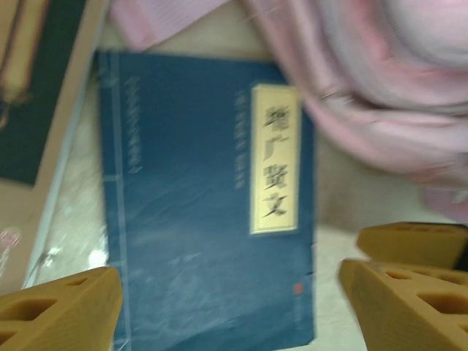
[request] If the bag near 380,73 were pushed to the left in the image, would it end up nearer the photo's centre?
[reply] Yes
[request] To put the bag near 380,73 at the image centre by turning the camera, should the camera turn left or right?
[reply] Right
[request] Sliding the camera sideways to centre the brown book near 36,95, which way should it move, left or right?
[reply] Left
